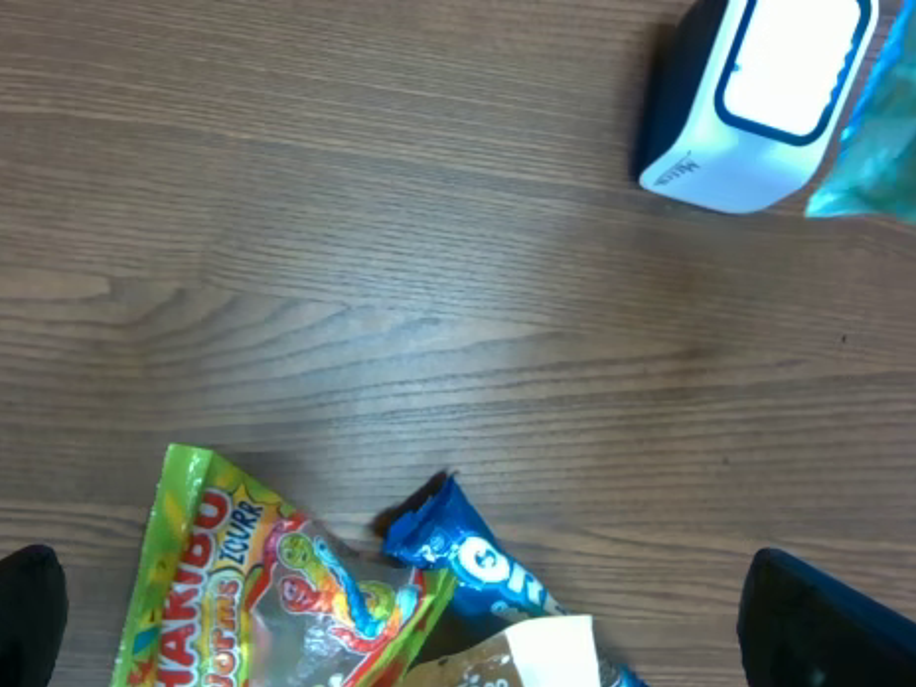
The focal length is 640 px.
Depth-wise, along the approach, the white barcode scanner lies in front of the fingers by 0.31 m.
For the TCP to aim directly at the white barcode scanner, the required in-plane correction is 0.20 m right and 0.06 m up.
